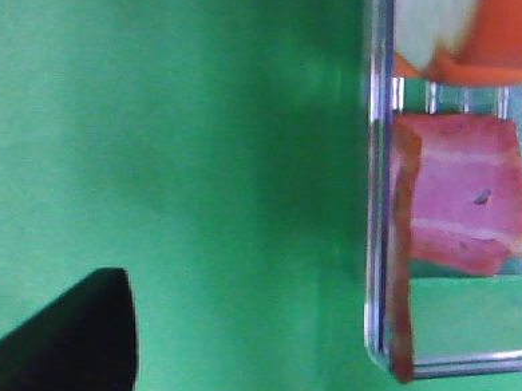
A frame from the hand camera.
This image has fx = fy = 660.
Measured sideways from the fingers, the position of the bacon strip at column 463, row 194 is forty millimetres to the right.
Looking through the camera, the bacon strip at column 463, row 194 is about two hundred six millimetres away.
